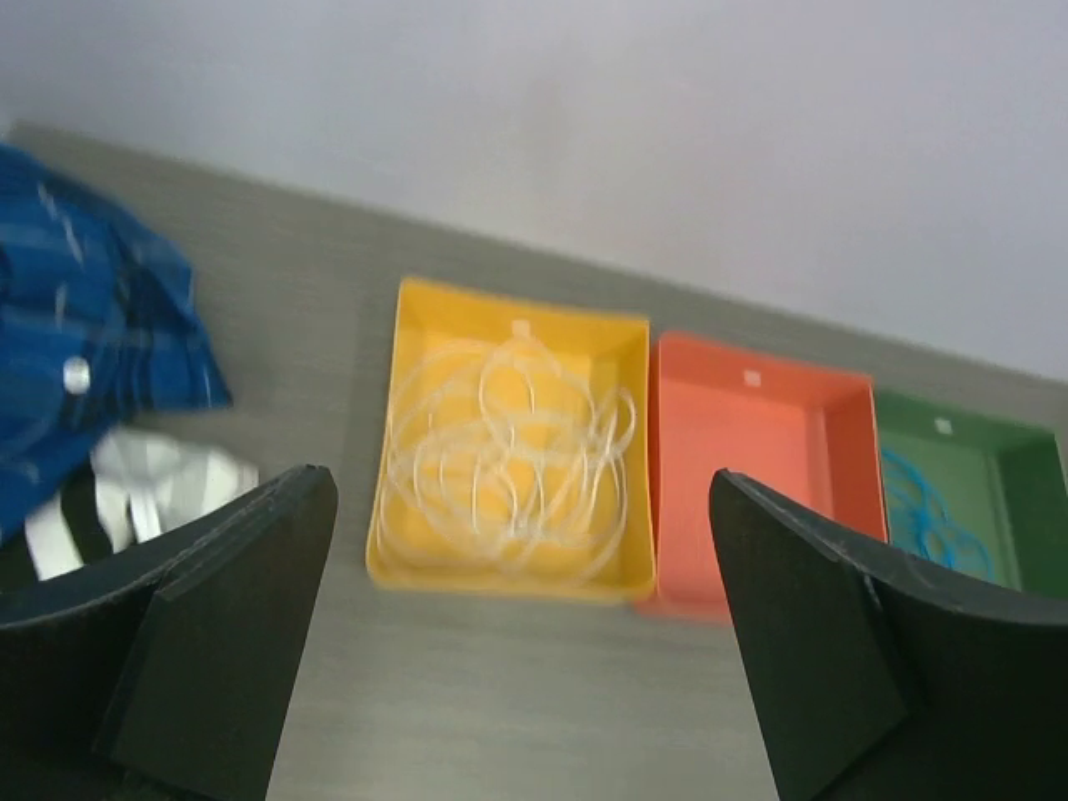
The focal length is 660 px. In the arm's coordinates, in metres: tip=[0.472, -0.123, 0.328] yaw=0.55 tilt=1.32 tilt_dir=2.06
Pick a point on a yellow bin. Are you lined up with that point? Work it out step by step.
Yellow bin: at (513, 491)
Where the gripper would land, going straight down: (403, 629)
Error right in the picture ≈ 0.068 m
Error up in the picture ≈ 0.094 m
Picture right, in the arm's axes = (cos(yaw), sin(yaw)) = (cos(0.55), sin(0.55)) = (0.853, 0.523)
Picture up, in the arm's axes = (-sin(yaw), cos(yaw)) = (-0.523, 0.853)
Move = error right * picture right + error up * picture up = 0.068 * (0.853, 0.523) + 0.094 * (-0.523, 0.853) = (0.009, 0.116) m
Target = tip + move = (0.472, -0.123) + (0.009, 0.116) = (0.481, -0.007) m
Length of the move = sqrt(0.009^2 + 0.116^2) = 0.116 m
Lined up (within 0.02 m)? 0.116 >= 0.02, so no
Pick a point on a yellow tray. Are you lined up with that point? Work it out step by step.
Yellow tray: at (603, 349)
Where the gripper would land, going straight down: (403, 629)
Error right in the picture ≈ 0.133 m
Error up in the picture ≈ 0.208 m
Picture right, in the arm's axes = (cos(yaw), sin(yaw)) = (cos(0.55), sin(0.55)) = (0.853, 0.523)
Picture up, in the arm's axes = (-sin(yaw), cos(yaw)) = (-0.523, 0.853)
Move = error right * picture right + error up * picture up = 0.133 * (0.853, 0.523) + 0.208 * (-0.523, 0.853) = (0.005, 0.247) m
Target = tip + move = (0.472, -0.123) + (0.005, 0.247) = (0.477, 0.124) m
Length of the move = sqrt(0.005^2 + 0.247^2) = 0.247 m
Lined up (within 0.02 m)? 0.247 >= 0.02, so no
